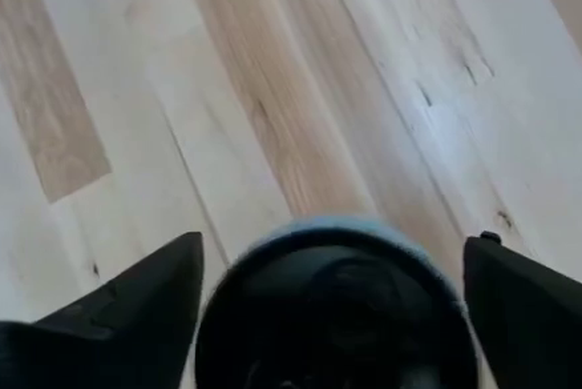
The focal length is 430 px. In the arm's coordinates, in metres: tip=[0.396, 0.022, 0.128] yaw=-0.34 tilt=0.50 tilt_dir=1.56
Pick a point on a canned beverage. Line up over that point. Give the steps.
Canned beverage: pixel (333, 319)
Going straight down, the gripper lands at: (338, 255)
Error right in the picture ≈ 0.000 m
Error up in the picture ≈ -0.014 m
Picture right, in the arm's axes = (cos(yaw), sin(yaw)) = (cos(-0.34), sin(-0.34)) = (0.943, -0.333)
Picture up, in the arm's axes = (-sin(yaw), cos(yaw)) = (0.333, 0.943)
Move = error right × picture right + error up × picture up = 0.000 × (0.943, -0.333) + (-0.014) × (0.333, 0.943) = (-0.005, -0.013) m
Goal = tip + move = (0.396, 0.022) + (-0.005, -0.013) = (0.391, 0.009) m
Distance to move = √((-0.005)² + (-0.013)²) = 0.014 m
Already lined up (within 0.02 m)? 0.014 < 0.02, so yes
